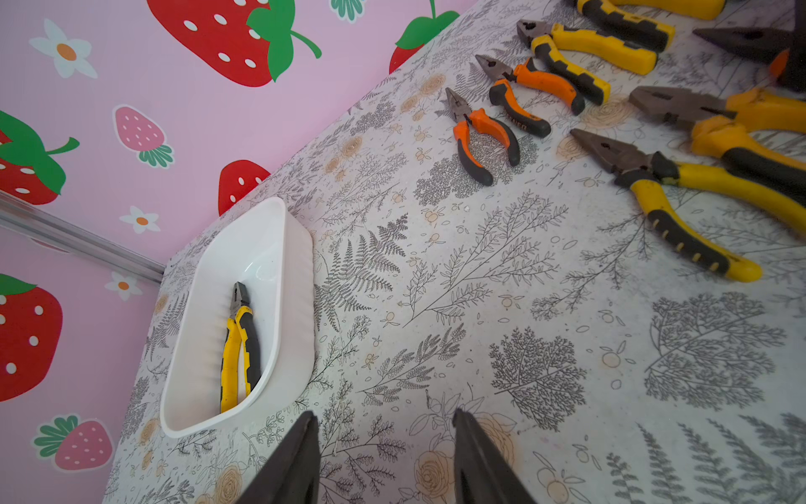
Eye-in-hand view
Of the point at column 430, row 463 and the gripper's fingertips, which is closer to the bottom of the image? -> the point at column 430, row 463
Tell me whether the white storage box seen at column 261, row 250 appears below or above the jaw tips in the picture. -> above
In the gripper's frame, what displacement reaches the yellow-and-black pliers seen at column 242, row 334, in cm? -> left 18.1, then down 13.8, then forward 20.2
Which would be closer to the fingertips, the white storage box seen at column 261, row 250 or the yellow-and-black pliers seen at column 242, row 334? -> yellow-and-black pliers
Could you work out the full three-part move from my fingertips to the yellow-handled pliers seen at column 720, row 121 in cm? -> right 21.9, then up 8.1, then forward 14.6
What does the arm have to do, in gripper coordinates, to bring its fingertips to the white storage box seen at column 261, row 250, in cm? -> left 19.1, then down 8.4, then forward 30.9
